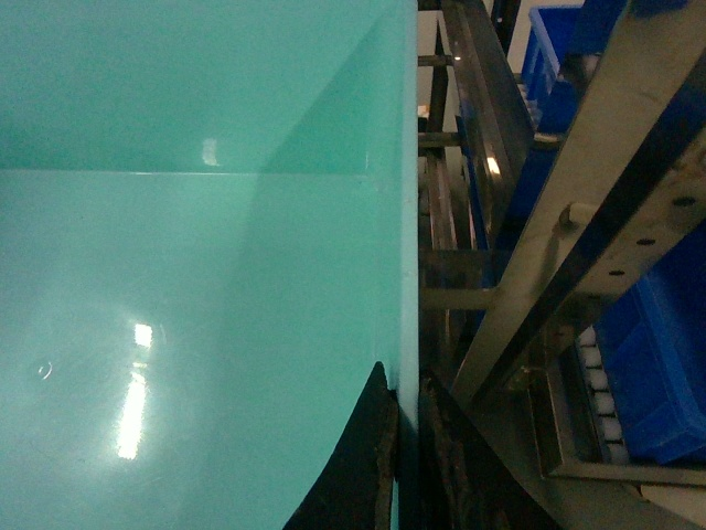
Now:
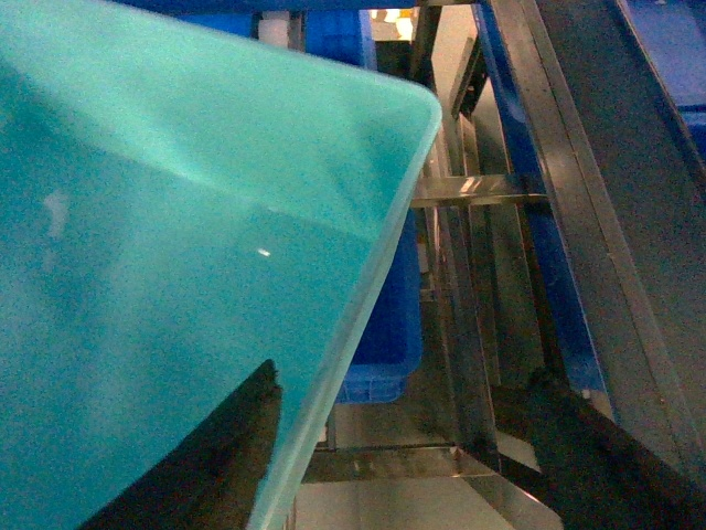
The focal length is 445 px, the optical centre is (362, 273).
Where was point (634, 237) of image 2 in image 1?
[494, 141]
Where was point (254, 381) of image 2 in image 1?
on the gripper
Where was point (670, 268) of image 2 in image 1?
[507, 149]
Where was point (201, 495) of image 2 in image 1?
on the gripper
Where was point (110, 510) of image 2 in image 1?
on the gripper
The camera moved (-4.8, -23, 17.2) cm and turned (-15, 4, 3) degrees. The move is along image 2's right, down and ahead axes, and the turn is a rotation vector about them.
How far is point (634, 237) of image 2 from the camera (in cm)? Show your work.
Match in image 1: (494, 141)
Lens distortion: small
With the camera's turn undone = (494, 141) rotated by (15, -4, -3) degrees = (464, -3)
Parallax in y = -3 − 237 = -240 px
Pixels from centre = -3 − 273 = -276 px
Depth = (focal length × move down − pixels from centre × move ahead) / parallax = (445 × (-23) − (-276) × 17.2) / (-240) = (-10235 − (-4747.2)) / (-240) = -5487.8 / (-240) = 22.9 cm
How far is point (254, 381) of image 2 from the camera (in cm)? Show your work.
Match in image 1: it moves with the camera, so can't triangulate
Depth by eye ≈ 9.0 cm
